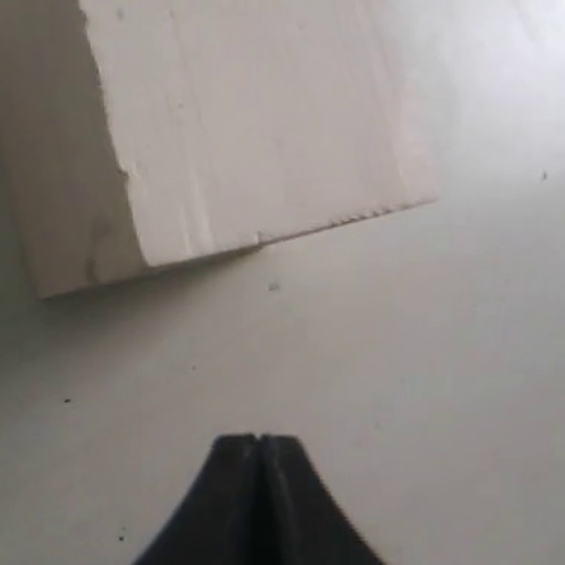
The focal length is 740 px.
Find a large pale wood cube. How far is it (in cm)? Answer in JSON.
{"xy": [192, 109], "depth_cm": 14.3}
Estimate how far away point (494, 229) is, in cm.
30.1
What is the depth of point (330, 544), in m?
0.084
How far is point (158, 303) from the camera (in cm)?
22.4
